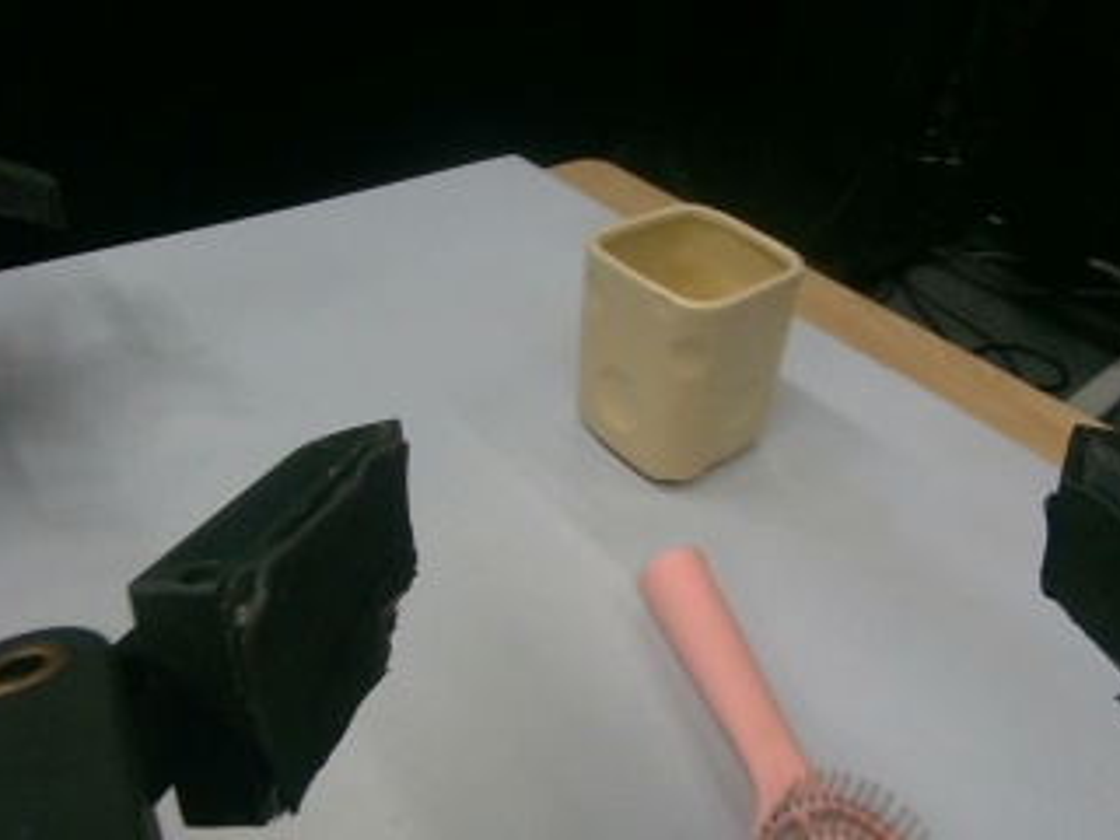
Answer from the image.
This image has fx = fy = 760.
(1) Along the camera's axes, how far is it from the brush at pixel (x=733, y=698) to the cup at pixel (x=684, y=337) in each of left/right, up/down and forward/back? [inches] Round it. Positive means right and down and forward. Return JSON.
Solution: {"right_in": -1, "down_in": -5, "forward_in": 2}
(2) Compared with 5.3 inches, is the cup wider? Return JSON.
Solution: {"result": false}
